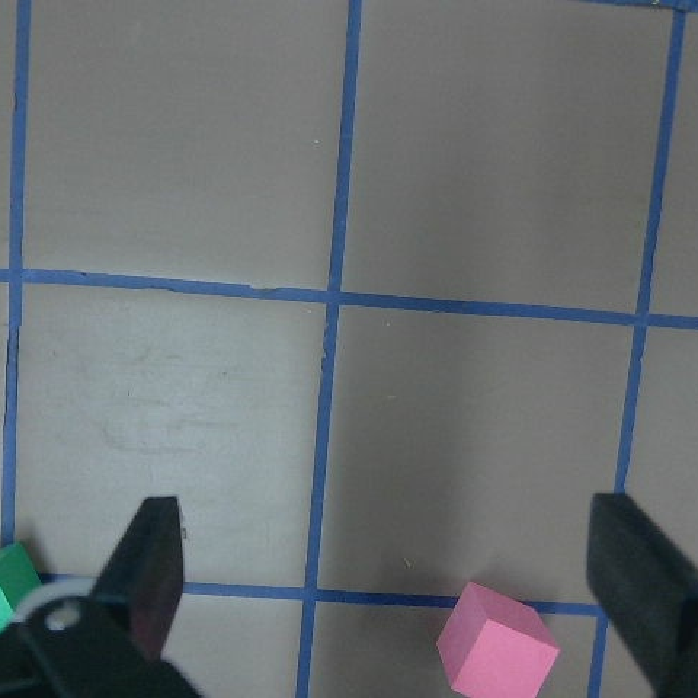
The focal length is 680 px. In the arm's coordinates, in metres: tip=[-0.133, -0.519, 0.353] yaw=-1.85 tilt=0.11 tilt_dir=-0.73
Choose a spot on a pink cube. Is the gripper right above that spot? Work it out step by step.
Pink cube: at (499, 653)
Spot straight below the gripper: (338, 347)
Error right in the image ≈ 0.112 m
Error up in the image ≈ -0.219 m
Image right, in the arm's axes = (cos(yaw), sin(yaw)) = (cos(-1.85), sin(-1.85)) = (-0.276, -0.961)
Image up, in the arm's axes = (-sin(yaw), cos(yaw)) = (0.961, -0.276)
Move = error right × image right + error up × image up = 0.112 × (-0.276, -0.961) + (-0.219) × (0.961, -0.276) = (-0.241, -0.047) m
New position = tip + move = (-0.133, -0.519) + (-0.241, -0.047) = (-0.374, -0.566) m
Length of the move = √((-0.241)² + (-0.047)²) = 0.246 m
Lined up (within 0.02 m)? 0.246 ≥ 0.02, so no
